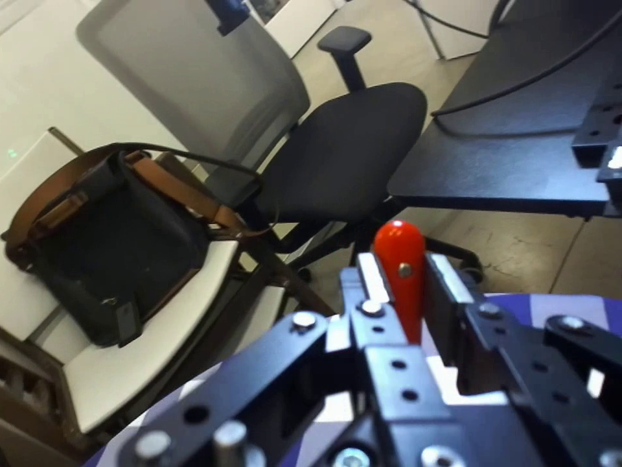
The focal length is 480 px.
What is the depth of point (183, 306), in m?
0.885
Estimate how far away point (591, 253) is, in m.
1.059
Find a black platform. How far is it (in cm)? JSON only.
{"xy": [490, 161], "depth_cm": 38.2}
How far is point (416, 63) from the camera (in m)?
1.807
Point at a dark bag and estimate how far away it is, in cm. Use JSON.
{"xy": [107, 237], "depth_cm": 90.0}
